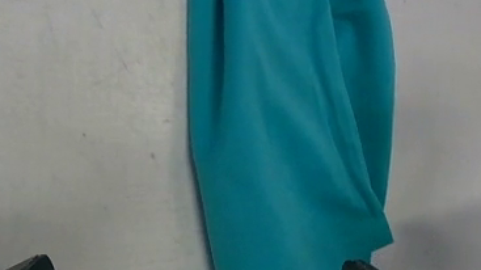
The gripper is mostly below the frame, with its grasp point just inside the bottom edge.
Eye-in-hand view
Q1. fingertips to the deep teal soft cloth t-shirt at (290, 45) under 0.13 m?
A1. no

